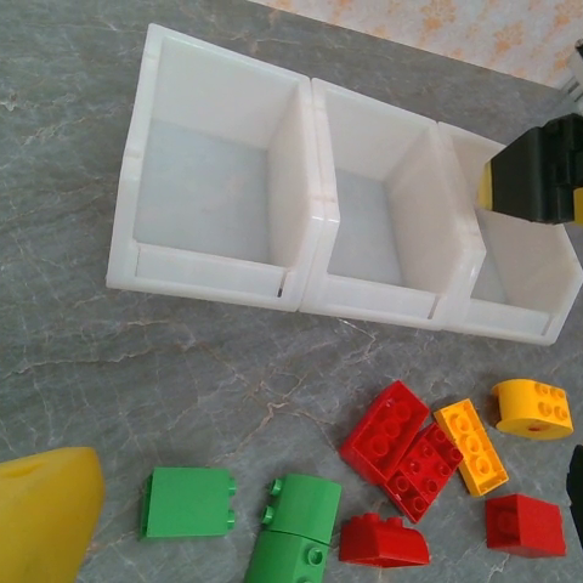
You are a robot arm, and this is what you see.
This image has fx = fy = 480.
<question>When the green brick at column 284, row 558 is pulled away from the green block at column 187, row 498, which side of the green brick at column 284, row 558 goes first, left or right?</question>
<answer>right</answer>
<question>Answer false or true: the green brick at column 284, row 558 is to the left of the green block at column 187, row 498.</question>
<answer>false</answer>
